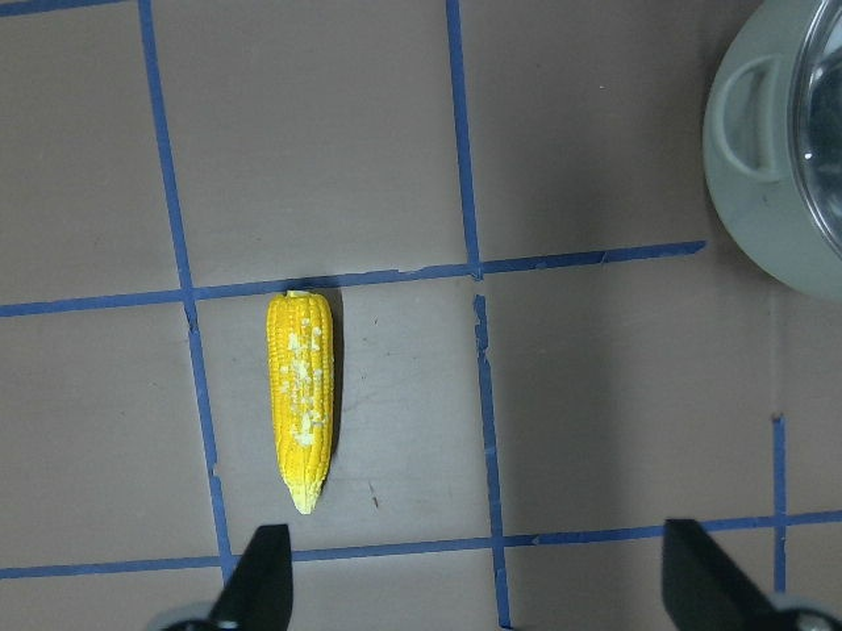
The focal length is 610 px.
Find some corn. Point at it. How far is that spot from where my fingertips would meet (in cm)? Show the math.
Where the fingertips would meet: pixel (471, 536), depth ≈ 16.0 cm
Corn: pixel (299, 327), depth ≈ 45.8 cm
Ahead = object depth - fingertip depth = 45.8 - 16.0 = 29.8 cm
Right of the fingertips ≈ -10.6 cm
Down from the fingertips ≈ -5.0 cm
Total distance = √(ahead² + right² + down²) = √(29.8² + (-10.6)² + (-5.0)²) = 32.0 cm
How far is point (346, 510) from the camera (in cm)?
52.7
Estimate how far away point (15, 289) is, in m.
0.506
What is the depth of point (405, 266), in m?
0.494
